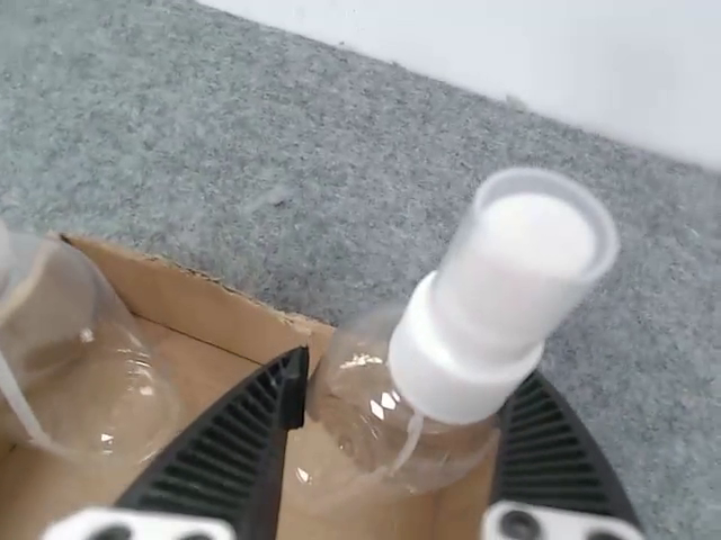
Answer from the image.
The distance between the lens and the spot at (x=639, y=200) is 35 centimetres.
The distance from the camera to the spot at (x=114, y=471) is 21 centimetres.
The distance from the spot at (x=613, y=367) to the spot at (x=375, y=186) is 18 centimetres.
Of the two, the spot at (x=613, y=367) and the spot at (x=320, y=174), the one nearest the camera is the spot at (x=613, y=367).
